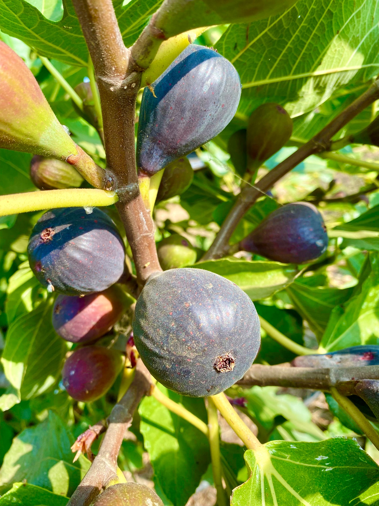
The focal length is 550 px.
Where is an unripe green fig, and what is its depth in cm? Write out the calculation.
Location: (267, 133)
Opposite edges: (250, 171), (278, 105)
Apparent size = √((278 − 250)² + (171 − 105)²) = 72 px
True size ≈ 4.2 cm
Depth = focal length × true size ÷ apparent size = 550 × 4.2 ÷ 72 = 32.1 cm
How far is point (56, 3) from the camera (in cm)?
29.8
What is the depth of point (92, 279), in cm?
25.4
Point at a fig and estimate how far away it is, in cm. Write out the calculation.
Location: (186, 107)
Opposite edges: (138, 168), (223, 57)
Apparent size = √((223 − 138)² + (168 − 57)²) = 140 px
True size ≈ 6.0 cm
Depth = focal length × true size ÷ apparent size = 550 × 6.0 ÷ 140 = 23.6 cm
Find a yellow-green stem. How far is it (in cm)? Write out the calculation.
Location: (95, 93)
Opposite edges: (89, 57), (101, 129)
Apparent size = √((101 − 89)² + (129 − 57)²) = 73 px
True size ≈ 4.3 cm
Depth = focal length × true size ÷ apparent size = 550 × 4.3 ÷ 73 = 32.4 cm
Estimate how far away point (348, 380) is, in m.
0.263
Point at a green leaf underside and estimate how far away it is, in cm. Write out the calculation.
Location: (252, 275)
Opposite edges: (195, 265), (292, 281)
Apparent size = √((292 − 195)² + (281 − 265)²) = 98 px
True size ≈ 5.4 cm
Depth = focal length × true size ÷ apparent size = 550 × 5.4 ÷ 98 = 30.3 cm
